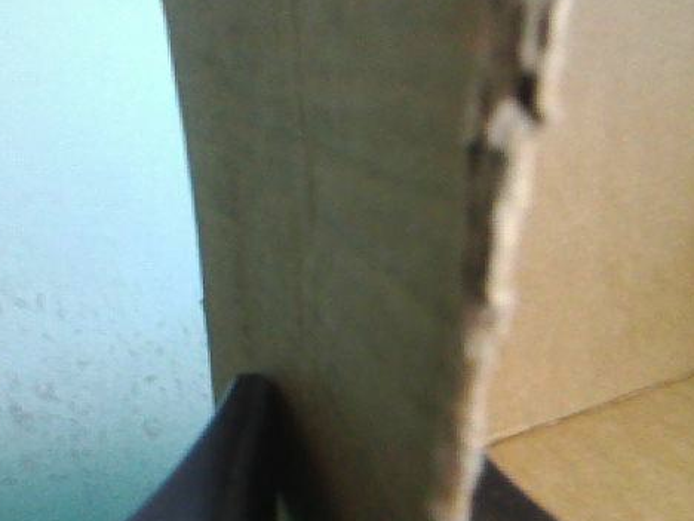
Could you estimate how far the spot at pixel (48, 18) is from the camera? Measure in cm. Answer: 46.2 cm
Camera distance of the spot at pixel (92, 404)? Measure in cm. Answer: 35.5 cm
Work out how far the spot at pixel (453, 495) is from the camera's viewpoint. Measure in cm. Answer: 7.0 cm
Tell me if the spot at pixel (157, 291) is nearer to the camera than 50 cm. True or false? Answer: True
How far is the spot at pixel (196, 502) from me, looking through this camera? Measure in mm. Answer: 80 mm
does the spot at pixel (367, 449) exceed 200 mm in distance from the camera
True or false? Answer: False
